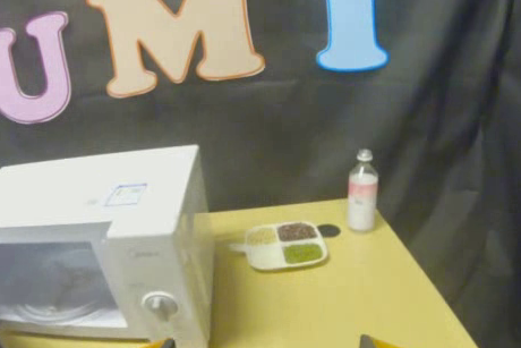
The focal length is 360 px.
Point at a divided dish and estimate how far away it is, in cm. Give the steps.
Location: (284, 245)
Edge pixels: (236, 250), (324, 241)
Size in the image = sqrt((324 - 236)**2 + (250 - 241)**2) = 88 px
True size ~ 18.5 cm
Distance = focal length * true size / size in the image = 360 * 18.5 / 88 = 75.7 cm
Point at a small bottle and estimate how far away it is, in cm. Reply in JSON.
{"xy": [363, 192], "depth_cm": 73.2}
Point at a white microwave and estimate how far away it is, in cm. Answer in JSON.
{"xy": [83, 214], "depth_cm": 42.5}
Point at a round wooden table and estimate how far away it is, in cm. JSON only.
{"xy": [332, 322], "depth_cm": 54.4}
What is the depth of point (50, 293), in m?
0.541
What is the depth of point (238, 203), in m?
0.885
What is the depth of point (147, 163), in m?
0.586
